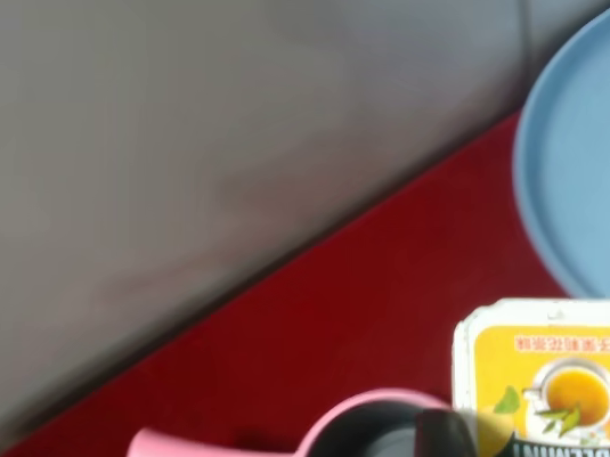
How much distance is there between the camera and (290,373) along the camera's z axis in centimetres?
37.7

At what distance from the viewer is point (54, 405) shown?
41.4 cm

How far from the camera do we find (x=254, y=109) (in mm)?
321

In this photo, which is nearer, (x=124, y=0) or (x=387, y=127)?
(x=124, y=0)

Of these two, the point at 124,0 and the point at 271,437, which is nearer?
the point at 124,0

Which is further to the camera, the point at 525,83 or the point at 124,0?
the point at 525,83

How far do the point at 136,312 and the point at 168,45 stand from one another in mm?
176

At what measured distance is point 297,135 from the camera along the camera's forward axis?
354mm

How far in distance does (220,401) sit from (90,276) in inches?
3.92

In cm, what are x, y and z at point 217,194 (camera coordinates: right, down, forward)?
(-4.5, -1.7, 35.2)

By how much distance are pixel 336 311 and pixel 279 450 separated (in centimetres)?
7.9

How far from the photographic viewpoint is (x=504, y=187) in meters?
0.379

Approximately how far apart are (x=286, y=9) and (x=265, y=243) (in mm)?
154

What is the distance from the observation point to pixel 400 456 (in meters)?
0.329

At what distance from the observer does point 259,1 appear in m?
0.274

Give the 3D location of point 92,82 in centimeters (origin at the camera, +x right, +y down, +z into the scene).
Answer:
(-7.9, -5.4, 26.0)

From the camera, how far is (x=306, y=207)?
40.1 cm

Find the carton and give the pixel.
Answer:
(570,394)
